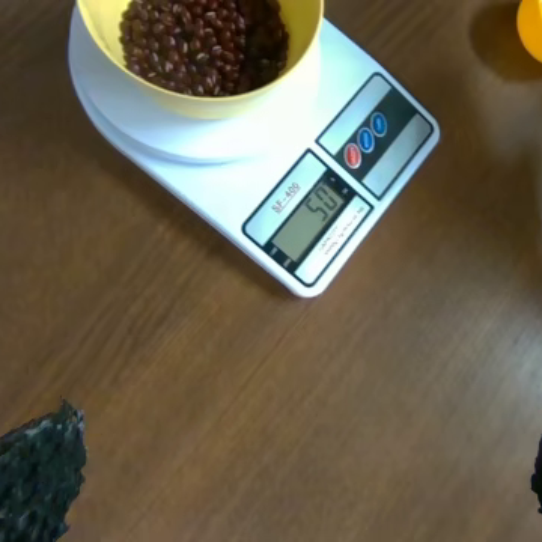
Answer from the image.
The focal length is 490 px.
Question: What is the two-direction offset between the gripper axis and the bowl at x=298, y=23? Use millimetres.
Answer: It's 11mm to the left and 77mm up.

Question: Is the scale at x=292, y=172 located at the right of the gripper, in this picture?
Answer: Nope

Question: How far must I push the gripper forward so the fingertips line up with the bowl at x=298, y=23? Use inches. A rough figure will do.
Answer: That'd be 9in.

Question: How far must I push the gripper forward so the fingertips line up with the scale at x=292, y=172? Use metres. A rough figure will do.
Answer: 0.22m.

